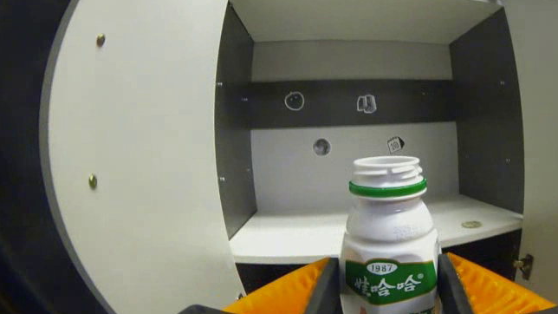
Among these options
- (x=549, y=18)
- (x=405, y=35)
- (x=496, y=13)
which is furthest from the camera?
(x=405, y=35)

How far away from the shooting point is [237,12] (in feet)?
1.483

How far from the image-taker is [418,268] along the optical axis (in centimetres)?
10.3

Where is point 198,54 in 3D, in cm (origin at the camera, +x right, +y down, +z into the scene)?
(-10.5, -13.0, 30.5)

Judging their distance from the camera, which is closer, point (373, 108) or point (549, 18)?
point (549, 18)

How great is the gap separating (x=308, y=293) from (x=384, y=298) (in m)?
0.034

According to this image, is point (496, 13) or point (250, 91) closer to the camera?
point (496, 13)

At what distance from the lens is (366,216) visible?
115mm

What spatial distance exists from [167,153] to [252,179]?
15.05 inches

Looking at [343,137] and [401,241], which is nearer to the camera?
[401,241]

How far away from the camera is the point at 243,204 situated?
534 millimetres

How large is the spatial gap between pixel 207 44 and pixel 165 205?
221 mm

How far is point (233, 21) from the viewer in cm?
44.9

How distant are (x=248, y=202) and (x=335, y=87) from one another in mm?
342

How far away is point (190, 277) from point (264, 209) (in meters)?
0.402

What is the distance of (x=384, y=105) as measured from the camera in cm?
58.4

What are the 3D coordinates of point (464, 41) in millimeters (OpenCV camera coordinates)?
(397, -298, 463)

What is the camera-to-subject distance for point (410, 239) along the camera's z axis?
0.106 m

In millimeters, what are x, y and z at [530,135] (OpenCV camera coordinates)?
(368, -27, 285)

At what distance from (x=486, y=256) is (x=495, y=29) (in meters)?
0.534

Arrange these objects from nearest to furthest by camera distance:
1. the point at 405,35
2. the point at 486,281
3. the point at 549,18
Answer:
1. the point at 486,281
2. the point at 549,18
3. the point at 405,35

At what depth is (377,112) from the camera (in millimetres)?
588

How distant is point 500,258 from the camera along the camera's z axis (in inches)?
14.83
